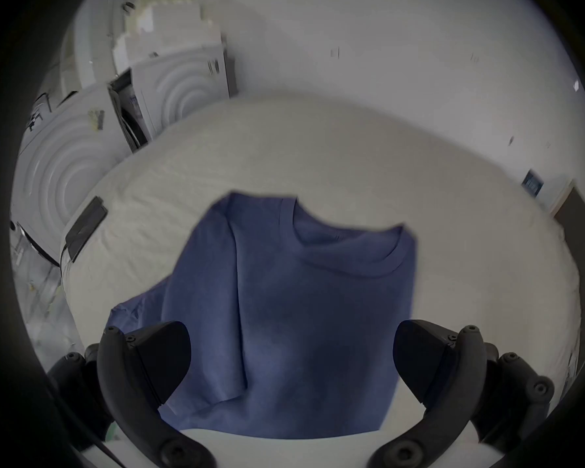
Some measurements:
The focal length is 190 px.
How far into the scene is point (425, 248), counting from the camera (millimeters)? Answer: 215 millimeters, roughly.
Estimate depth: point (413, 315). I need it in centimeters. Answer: The depth is 16.8 centimeters.
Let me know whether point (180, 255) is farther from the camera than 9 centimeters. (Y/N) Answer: Y.
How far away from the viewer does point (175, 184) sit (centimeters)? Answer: Roughly 31.1 centimeters from the viewpoint.
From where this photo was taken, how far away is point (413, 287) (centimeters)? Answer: I'd say 18.6 centimeters.
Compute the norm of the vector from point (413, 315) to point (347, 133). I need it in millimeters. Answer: About 414 millimeters, straight-line.
